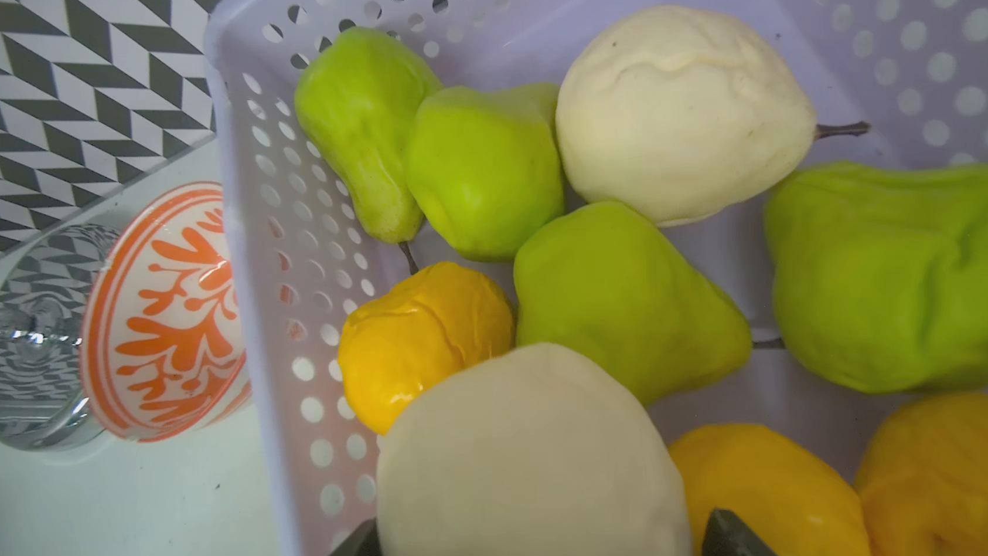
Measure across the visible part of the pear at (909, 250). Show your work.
True size ≈ 6.0 cm
Edge pixels: (909, 172), (909, 390)
Size in pixels = 390 − 172 = 218 px
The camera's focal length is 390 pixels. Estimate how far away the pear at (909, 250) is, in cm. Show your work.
Distance from the camera = focal length × true size ÷ size in pixels = 390 × 6.0 ÷ 218 = 10.7 cm
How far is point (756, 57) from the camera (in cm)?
12.2
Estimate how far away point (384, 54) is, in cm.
17.3
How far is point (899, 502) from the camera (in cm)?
10.0
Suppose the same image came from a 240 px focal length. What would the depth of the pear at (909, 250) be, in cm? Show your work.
Distance from the camera = focal length × true size ÷ size in pixels = 240 × 6.0 ÷ 218 = 6.6 cm
